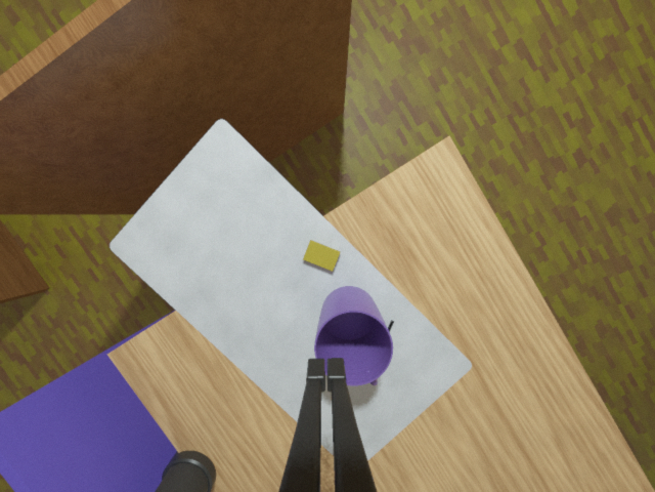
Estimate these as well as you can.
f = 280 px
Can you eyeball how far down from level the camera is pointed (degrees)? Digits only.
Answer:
84
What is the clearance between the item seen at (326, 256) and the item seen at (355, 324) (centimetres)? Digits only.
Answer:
3.0
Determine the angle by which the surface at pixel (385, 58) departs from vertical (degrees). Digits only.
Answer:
90
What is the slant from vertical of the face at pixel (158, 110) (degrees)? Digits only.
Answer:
0
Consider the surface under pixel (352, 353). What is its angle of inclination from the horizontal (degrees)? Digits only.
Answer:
89
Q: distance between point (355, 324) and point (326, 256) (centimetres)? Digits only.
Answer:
12.2
